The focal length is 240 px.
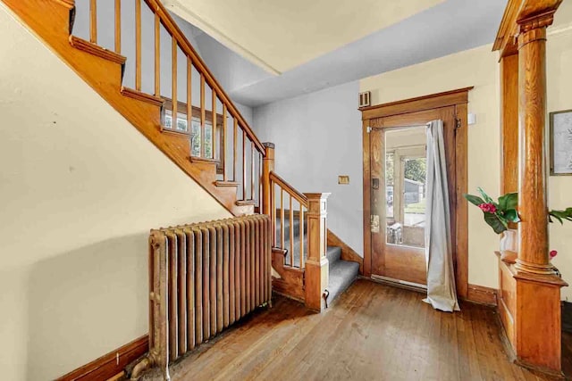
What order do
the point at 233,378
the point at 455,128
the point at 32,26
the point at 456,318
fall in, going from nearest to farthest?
1. the point at 32,26
2. the point at 233,378
3. the point at 456,318
4. the point at 455,128

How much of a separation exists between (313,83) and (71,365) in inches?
142

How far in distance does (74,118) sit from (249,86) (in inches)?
99.8

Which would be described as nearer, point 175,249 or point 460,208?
point 175,249

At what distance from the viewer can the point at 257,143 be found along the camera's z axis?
8.16ft

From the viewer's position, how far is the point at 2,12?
3.75 feet

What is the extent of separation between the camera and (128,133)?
1565mm

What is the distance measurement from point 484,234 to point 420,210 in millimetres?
630

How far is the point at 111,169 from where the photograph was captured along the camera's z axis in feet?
4.92

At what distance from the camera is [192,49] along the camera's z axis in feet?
6.18

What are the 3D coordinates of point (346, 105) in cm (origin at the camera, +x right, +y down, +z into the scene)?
(85, -120, 340)

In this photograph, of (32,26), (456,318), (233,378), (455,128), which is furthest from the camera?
(455,128)

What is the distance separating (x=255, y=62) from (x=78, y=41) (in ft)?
6.02

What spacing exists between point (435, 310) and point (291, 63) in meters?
3.05

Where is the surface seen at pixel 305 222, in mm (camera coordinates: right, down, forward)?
(293, 490, 3660)

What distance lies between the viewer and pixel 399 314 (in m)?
2.31

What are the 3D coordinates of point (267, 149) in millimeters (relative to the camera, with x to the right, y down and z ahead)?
(-195, -437, 2555)

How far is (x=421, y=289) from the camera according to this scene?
2.81 meters

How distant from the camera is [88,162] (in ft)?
4.64

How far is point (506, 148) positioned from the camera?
2260 mm

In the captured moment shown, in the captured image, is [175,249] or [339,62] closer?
[175,249]

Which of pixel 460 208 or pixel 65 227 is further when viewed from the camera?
pixel 460 208

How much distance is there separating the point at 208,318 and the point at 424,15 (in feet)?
9.89
